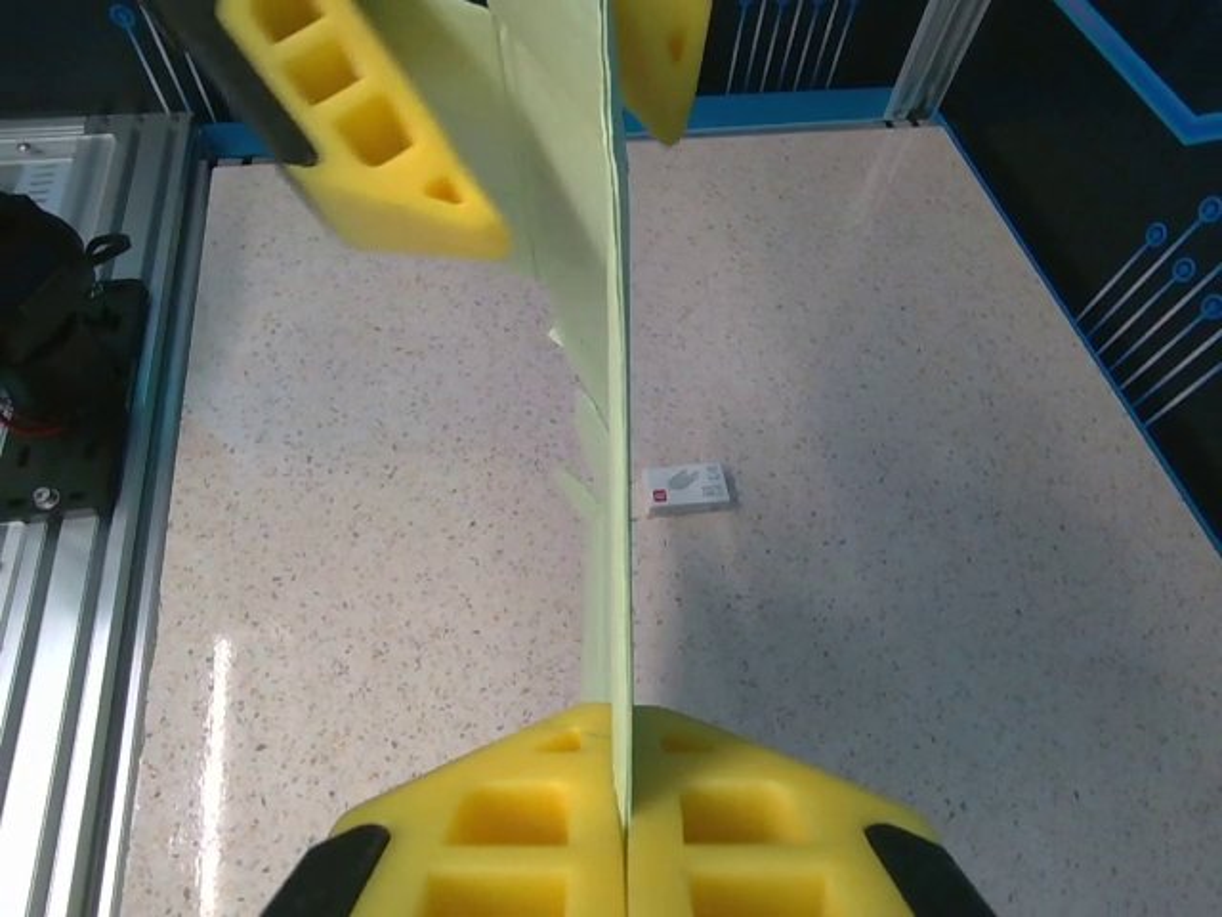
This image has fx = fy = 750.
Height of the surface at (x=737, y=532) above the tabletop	0 inches
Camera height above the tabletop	17 inches
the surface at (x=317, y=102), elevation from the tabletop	14 inches
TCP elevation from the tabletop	14 inches
